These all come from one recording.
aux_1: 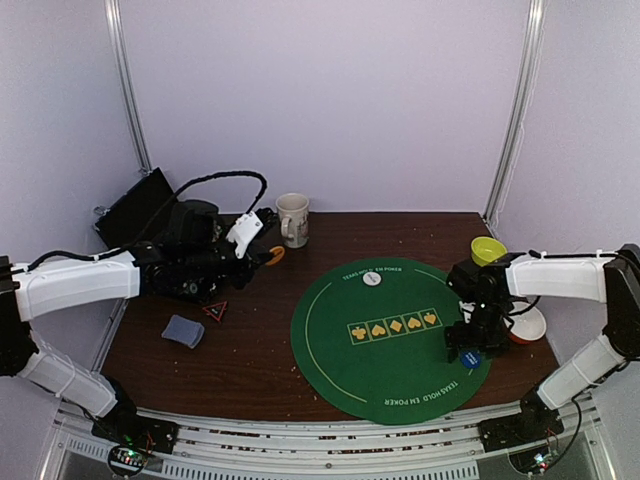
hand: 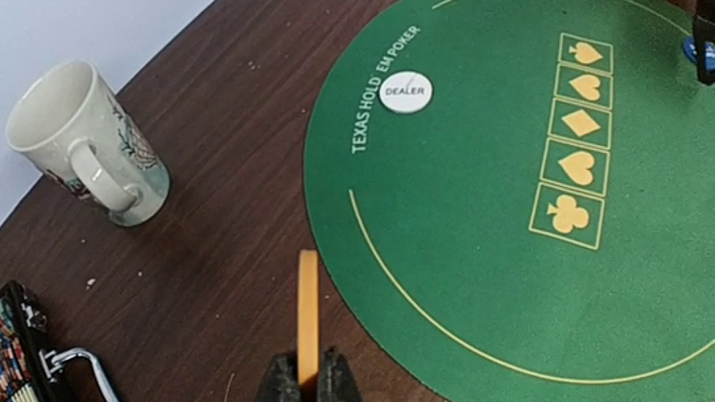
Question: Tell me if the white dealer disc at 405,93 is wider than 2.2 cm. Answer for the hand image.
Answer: Yep.

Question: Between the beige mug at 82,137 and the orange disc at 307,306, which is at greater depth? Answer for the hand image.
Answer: beige mug

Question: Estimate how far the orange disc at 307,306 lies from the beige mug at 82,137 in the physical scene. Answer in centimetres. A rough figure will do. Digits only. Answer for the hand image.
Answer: 25

